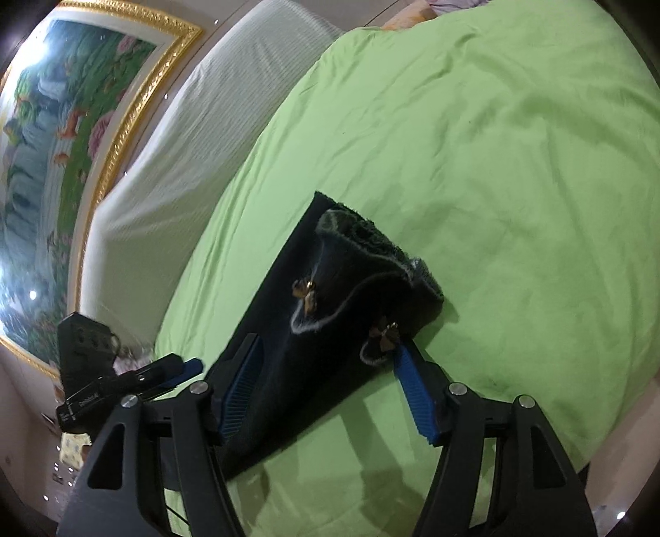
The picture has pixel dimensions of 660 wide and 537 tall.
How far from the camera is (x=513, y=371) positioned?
0.080 meters

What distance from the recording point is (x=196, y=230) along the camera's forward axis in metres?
0.618

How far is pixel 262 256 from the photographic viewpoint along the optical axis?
31.2 centimetres

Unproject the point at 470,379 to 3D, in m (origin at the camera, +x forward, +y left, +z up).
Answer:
(0.094, -0.064, -0.049)

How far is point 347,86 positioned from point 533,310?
405 millimetres

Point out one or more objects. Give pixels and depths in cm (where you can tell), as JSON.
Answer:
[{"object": "white striped headboard cushion", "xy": [185, 136], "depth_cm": 51.3}, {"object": "pants", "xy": [342, 289], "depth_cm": 10.2}, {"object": "gold-framed painting", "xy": [62, 136]}]

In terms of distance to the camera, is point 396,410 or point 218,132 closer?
point 396,410

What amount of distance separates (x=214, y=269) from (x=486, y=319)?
20.17 inches

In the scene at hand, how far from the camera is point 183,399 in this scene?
66 millimetres

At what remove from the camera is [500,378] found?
8.4 centimetres

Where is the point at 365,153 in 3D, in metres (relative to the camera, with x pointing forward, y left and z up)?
(0.211, -0.035, 0.108)

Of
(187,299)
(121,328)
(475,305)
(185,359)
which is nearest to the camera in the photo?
(475,305)

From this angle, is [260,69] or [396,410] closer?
[396,410]

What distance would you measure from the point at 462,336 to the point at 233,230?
46.9cm

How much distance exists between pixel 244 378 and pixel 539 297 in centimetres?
12.8

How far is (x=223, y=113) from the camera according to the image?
0.515 m

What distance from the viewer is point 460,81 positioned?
140 millimetres

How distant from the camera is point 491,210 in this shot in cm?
10.8
